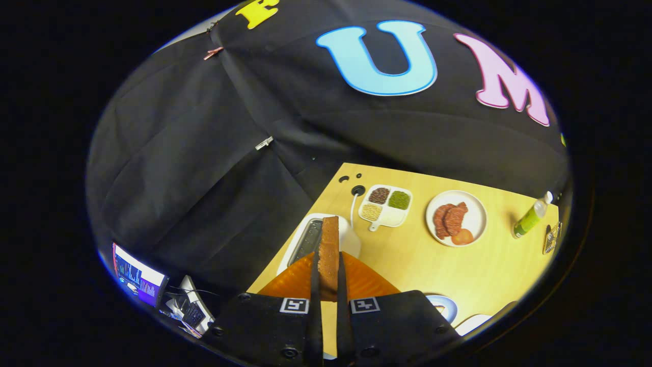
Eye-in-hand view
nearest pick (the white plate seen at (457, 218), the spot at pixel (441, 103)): The spot at pixel (441, 103)
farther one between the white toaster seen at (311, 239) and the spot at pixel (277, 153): The spot at pixel (277, 153)
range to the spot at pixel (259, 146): 77.1 centimeters
